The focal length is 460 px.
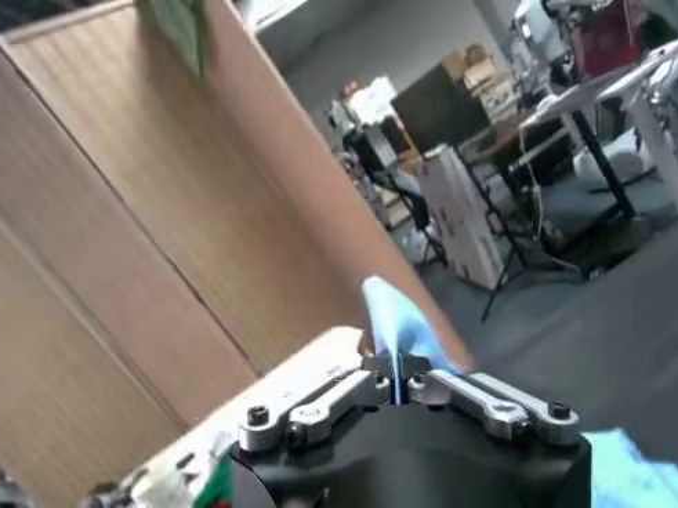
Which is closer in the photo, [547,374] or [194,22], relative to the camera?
[547,374]

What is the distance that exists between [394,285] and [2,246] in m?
1.485

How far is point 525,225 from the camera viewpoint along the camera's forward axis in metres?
2.477

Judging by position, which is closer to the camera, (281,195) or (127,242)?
(127,242)

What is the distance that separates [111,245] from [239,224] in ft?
1.481

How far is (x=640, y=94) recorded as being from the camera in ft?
5.189

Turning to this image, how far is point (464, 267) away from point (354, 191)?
1.839 meters

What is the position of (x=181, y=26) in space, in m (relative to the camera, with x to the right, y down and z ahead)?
(-0.485, -0.704, 1.446)

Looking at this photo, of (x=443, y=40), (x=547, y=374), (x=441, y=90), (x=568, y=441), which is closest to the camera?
(x=568, y=441)

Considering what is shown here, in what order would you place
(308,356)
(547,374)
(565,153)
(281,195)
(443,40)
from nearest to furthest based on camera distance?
(547,374) → (308,356) → (281,195) → (565,153) → (443,40)

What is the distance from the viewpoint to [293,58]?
23.690ft

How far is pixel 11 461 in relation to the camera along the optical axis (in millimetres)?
1750

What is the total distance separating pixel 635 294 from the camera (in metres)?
0.506

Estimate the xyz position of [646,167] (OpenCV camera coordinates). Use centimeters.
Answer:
(190.2, -53.3, 263.7)

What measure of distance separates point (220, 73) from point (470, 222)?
1552 mm

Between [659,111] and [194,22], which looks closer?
[194,22]

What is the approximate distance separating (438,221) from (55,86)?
2277 millimetres

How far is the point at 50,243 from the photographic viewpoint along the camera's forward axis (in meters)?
1.776

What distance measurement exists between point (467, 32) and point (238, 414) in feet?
23.507

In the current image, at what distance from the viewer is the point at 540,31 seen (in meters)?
2.665

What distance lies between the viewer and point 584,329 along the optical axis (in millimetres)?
512

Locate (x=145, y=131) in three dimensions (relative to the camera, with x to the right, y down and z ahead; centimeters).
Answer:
(-66.6, -42.3, 162.6)

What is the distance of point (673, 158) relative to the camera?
1.645 m
